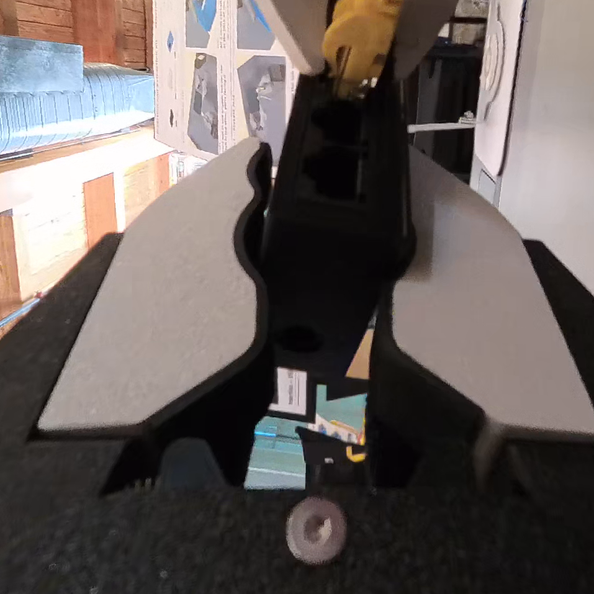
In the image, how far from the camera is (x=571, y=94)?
28.9 cm

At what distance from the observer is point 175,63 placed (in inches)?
25.60

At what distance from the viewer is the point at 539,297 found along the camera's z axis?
0.08 meters

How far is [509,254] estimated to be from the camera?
0.09 metres

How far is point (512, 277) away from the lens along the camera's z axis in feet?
0.27

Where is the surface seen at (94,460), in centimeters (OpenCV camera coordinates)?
(-2.3, 1.8, 6.6)

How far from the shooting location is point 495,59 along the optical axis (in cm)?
46.9

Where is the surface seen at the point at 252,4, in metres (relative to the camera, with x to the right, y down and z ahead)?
(-0.049, -0.324, 0.498)

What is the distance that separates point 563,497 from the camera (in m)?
0.06

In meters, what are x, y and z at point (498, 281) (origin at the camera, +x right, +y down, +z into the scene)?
(0.033, -0.003, 0.082)

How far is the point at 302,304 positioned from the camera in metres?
0.09

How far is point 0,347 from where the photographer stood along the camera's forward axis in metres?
0.08
